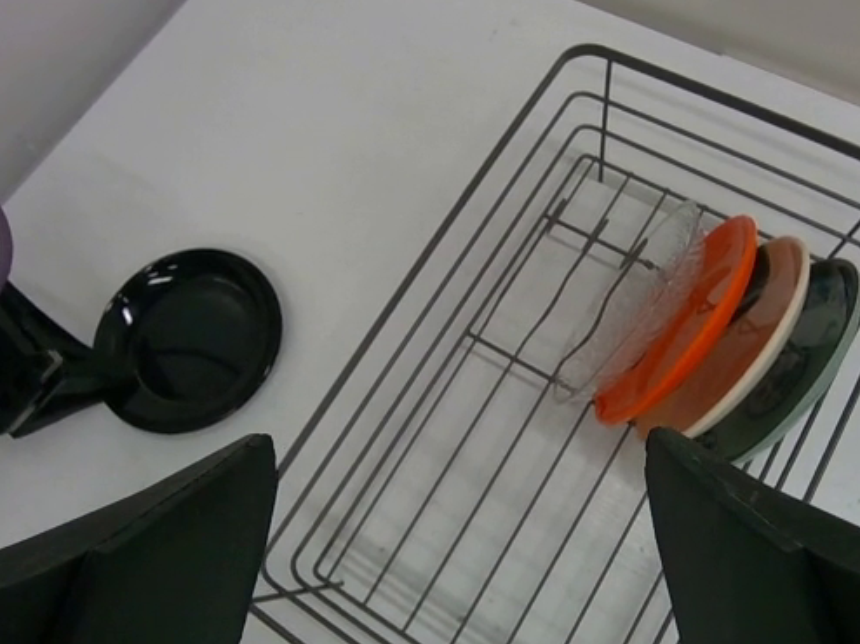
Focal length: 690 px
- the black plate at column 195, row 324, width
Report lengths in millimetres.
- 131 millimetres
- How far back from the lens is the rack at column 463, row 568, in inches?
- 17.9 inches
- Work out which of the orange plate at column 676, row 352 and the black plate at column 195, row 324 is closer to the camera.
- the orange plate
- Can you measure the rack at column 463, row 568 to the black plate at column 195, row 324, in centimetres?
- 27.7 centimetres
